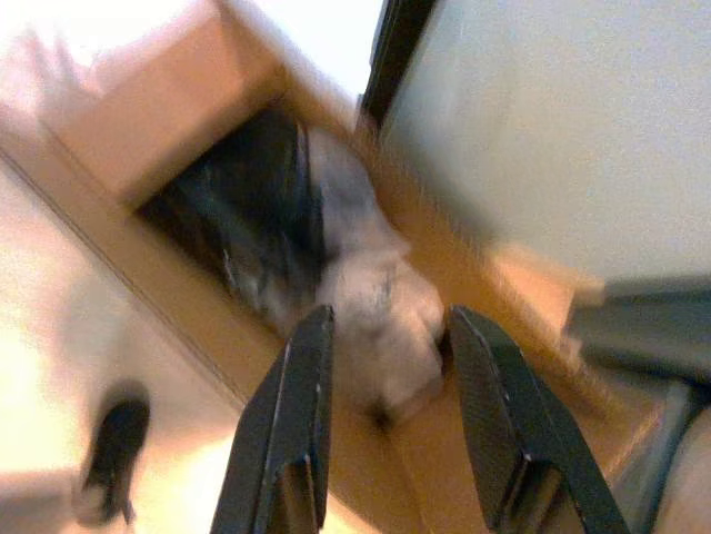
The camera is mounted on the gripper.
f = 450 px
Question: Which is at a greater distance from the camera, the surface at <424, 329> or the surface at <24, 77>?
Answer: the surface at <24, 77>

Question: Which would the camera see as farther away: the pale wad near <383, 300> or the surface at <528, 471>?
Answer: the pale wad near <383, 300>

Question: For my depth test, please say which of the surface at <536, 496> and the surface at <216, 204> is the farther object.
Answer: the surface at <216, 204>

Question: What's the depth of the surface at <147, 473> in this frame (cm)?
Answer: around 61.7 cm

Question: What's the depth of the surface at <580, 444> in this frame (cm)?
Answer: around 7.2 cm

